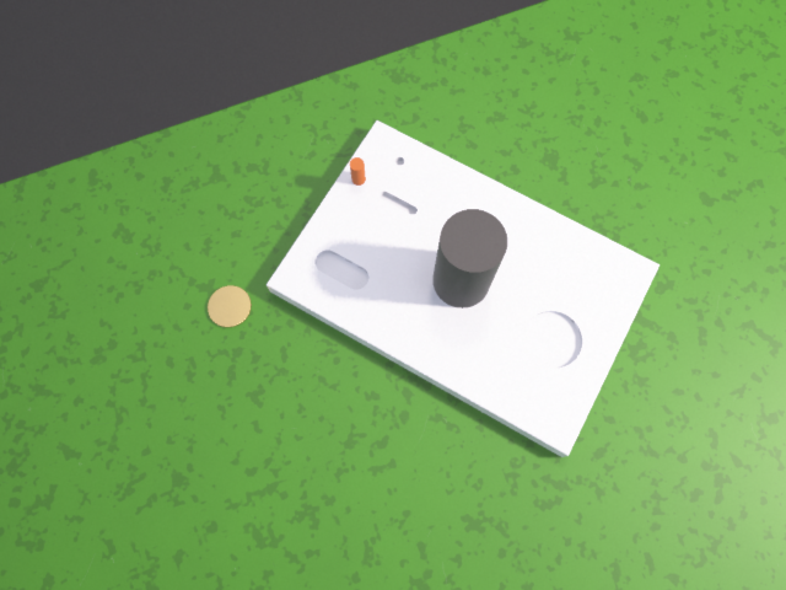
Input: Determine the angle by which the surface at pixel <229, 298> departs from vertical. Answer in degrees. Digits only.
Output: 90
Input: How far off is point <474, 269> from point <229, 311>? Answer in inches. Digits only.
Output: 5.7
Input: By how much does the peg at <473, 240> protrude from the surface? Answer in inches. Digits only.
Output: 2.3
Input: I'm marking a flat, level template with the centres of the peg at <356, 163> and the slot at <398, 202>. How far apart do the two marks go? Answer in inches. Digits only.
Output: 1.1
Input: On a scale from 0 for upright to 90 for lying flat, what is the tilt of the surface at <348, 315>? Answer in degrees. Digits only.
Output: 90
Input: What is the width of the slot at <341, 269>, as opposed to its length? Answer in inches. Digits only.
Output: 0.5
